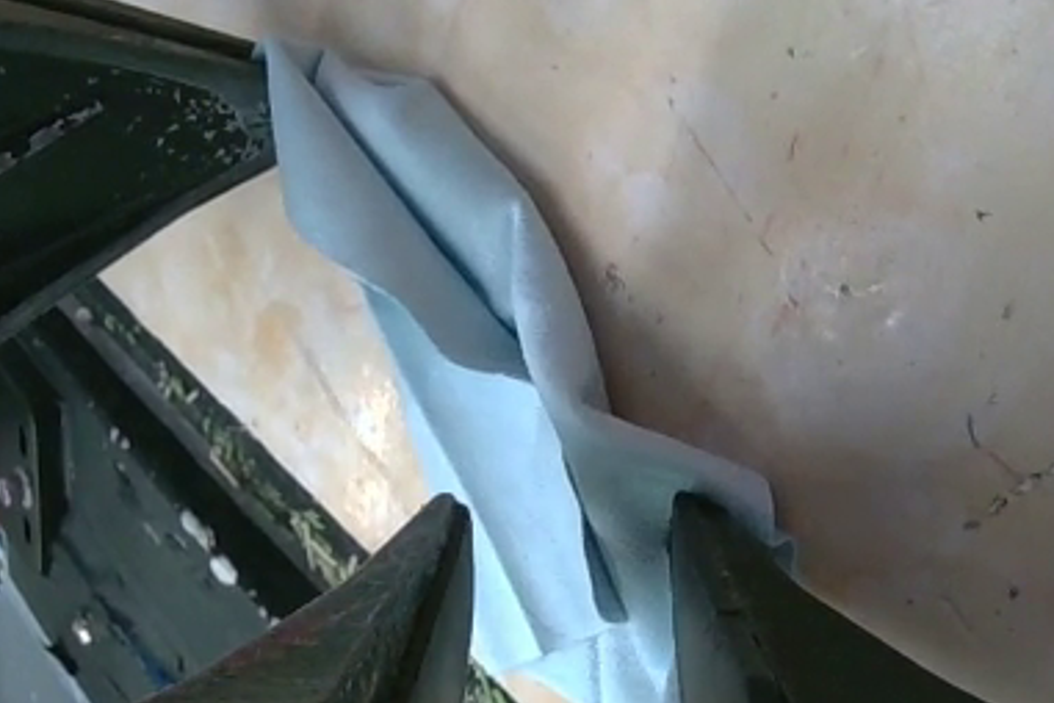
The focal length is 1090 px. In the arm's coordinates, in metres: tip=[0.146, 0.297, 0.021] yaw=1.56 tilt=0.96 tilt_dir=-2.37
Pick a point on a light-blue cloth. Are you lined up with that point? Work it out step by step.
Light-blue cloth: pixel (394, 186)
Spot straight below the gripper: (589, 512)
Gap right in the picture ~ -0.044 m
Gap up in the picture ~ 0.042 m
Picture right, in the arm's axes = (cos(yaw), sin(yaw)) = (cos(1.56), sin(1.56)) = (0.011, 1.000)
Picture up, in the arm's axes = (-sin(yaw), cos(yaw)) = (-1.000, 0.011)
Move = gap right * picture right + gap up * picture up = -0.044 * (0.011, 1.000) + 0.042 * (-1.000, 0.011) = (-0.042, -0.044) m
Target = tip + move = (0.146, 0.297) + (-0.042, -0.044) = (0.104, 0.253) m
Length of the move = sqrt((-0.042)**2 + (-0.044)**2) = 0.061 m
Lined up (within 0.02 m)? 0.061 >= 0.02, so no
